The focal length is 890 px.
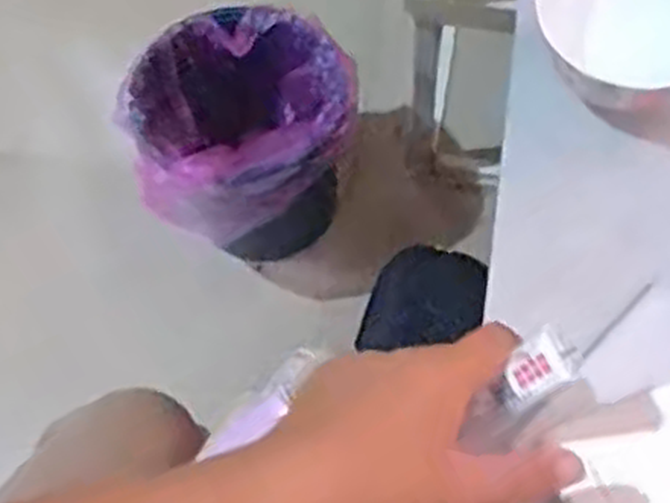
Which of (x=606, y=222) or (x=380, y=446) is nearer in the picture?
(x=380, y=446)

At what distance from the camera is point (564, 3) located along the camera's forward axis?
53.3cm

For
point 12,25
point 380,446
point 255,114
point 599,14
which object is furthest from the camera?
point 12,25

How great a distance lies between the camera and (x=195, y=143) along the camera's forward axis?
3.603 feet

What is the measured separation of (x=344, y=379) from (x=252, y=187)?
0.68 metres

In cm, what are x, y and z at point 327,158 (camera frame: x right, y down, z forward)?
(-0.8, -10.9, 105.2)

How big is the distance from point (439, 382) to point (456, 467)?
1.47 inches

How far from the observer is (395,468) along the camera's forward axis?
36.2 cm

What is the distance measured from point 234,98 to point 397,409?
806mm

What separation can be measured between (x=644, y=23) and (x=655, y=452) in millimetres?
257

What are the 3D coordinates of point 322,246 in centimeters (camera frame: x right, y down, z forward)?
(-1.7, -0.7, 137.5)

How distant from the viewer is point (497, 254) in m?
0.52

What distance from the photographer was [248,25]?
3.727 ft

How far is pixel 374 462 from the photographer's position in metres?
0.36

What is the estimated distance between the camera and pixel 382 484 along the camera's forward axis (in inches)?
14.21

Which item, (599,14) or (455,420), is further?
(599,14)

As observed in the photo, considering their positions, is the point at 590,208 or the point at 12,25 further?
the point at 12,25

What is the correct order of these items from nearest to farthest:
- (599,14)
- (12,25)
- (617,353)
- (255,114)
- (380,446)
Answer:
(380,446), (617,353), (599,14), (255,114), (12,25)

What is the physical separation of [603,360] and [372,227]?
0.88 m

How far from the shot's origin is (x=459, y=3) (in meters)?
0.99

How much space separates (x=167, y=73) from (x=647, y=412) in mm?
828

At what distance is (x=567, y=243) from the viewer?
0.52 metres

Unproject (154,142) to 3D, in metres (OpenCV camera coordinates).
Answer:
(-0.213, -0.130, 1.086)
